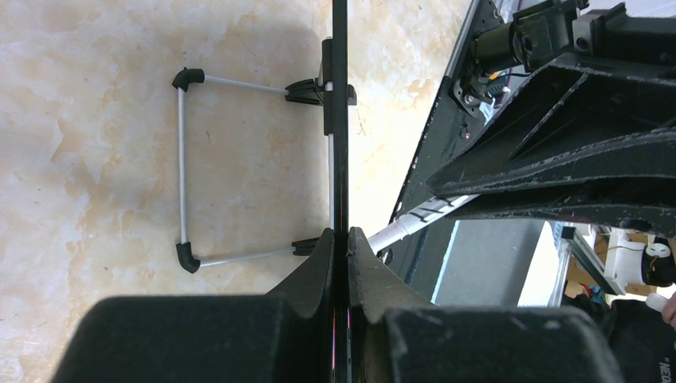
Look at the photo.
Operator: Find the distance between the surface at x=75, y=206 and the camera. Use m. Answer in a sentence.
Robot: Along the camera's viewing axis, the surface at x=75, y=206 is 0.226 m out.
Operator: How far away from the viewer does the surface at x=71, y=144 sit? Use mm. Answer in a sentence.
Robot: The surface at x=71, y=144 lies at roughly 225 mm from the camera.
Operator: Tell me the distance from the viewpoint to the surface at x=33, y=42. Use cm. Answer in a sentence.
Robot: The range from the camera to the surface at x=33, y=42 is 21.2 cm.
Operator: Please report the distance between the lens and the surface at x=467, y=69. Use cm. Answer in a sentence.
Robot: The z-distance from the camera to the surface at x=467, y=69 is 50.6 cm.
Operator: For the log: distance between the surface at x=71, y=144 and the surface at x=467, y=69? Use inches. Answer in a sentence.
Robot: distance from the surface at x=71, y=144 to the surface at x=467, y=69 is roughly 19.0 in
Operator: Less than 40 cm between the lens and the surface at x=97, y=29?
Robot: yes
